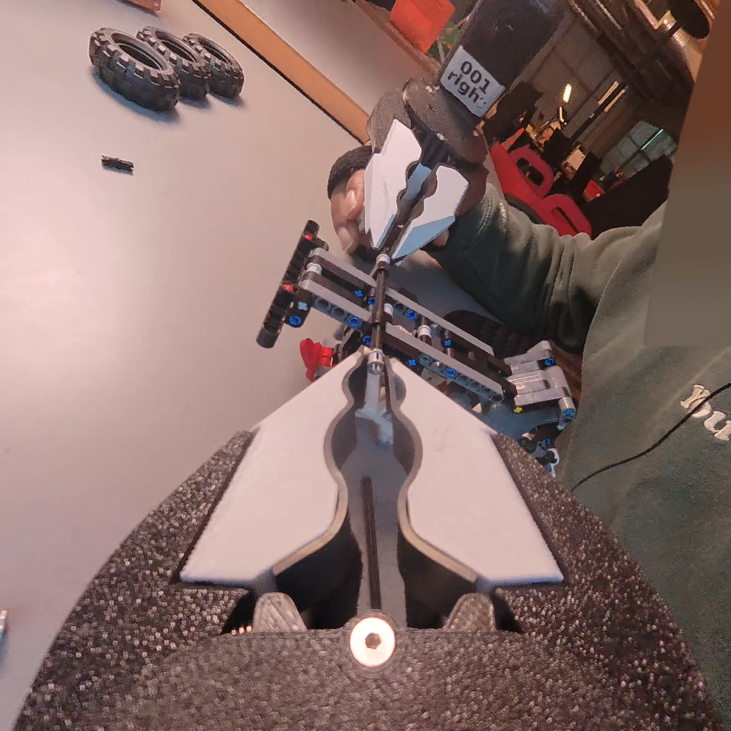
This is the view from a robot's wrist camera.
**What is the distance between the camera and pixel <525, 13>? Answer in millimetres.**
232 millimetres

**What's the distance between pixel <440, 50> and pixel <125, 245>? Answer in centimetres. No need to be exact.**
354 centimetres

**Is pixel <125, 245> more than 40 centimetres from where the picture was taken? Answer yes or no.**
no

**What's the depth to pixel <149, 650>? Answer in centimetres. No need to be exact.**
5 centimetres

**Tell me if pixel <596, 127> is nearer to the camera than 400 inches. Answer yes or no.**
yes

